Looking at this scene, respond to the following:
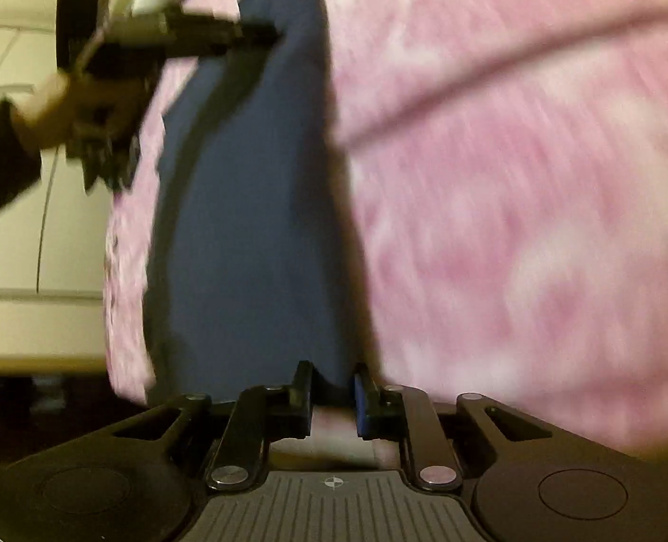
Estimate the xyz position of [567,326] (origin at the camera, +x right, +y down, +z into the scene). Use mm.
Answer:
(81, 19, 103)

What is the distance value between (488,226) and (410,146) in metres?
0.058

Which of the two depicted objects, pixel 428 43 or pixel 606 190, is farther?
pixel 428 43

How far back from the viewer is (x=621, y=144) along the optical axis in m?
0.088

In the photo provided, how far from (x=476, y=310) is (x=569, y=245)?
1.77 inches

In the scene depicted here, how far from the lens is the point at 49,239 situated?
1.202m

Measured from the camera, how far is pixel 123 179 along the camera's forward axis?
63.8cm

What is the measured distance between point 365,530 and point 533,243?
0.365ft

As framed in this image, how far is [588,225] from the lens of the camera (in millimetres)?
98

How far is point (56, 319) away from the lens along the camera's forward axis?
3.795ft

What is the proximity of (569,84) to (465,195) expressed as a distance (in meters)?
0.068

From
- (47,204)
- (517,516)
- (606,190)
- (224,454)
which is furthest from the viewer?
(47,204)

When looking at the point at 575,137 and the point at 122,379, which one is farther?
the point at 122,379

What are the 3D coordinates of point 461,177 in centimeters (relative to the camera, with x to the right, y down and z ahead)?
(5.4, -4.0, 14.1)

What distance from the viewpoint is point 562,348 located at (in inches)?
4.06

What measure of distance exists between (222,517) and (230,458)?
17 millimetres

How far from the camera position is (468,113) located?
140mm

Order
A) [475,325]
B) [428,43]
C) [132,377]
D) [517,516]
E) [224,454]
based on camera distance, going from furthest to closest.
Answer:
1. [132,377]
2. [428,43]
3. [475,325]
4. [224,454]
5. [517,516]

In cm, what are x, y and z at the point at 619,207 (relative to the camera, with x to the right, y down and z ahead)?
(9.7, -2.2, 9.0)

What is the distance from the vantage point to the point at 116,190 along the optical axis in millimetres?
668

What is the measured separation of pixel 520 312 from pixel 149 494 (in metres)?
0.124

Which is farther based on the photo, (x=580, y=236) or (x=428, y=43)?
(x=428, y=43)

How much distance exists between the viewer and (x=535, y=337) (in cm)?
11.2
